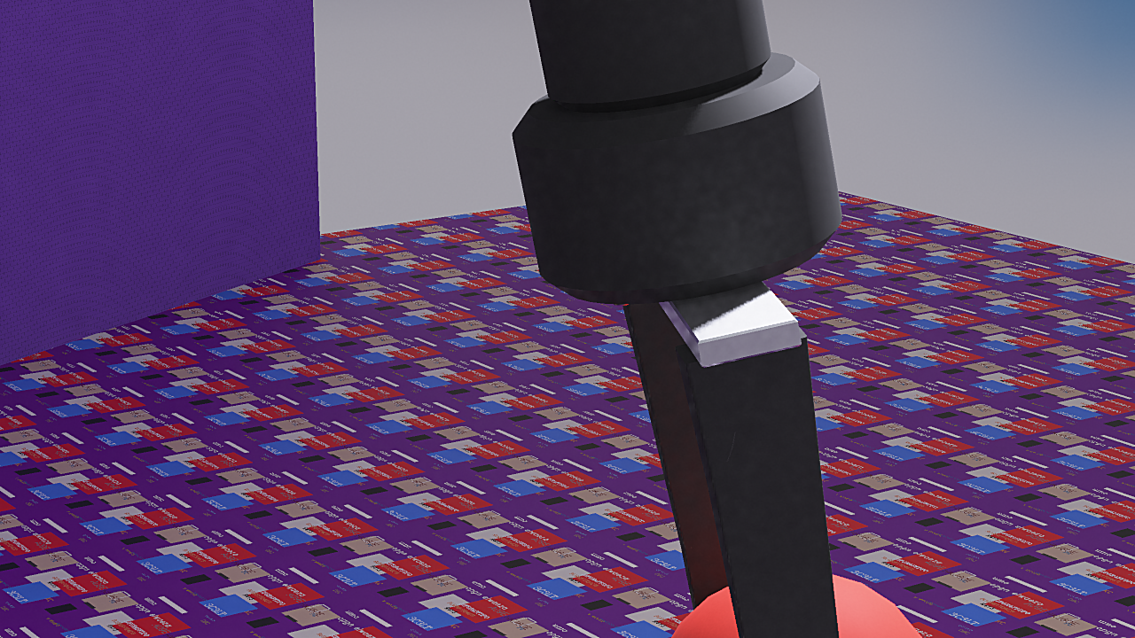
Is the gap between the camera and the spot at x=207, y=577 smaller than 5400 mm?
Yep.

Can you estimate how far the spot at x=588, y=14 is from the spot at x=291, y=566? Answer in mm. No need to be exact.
3383 mm.

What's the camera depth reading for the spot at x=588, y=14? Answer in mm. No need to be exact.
544 mm.

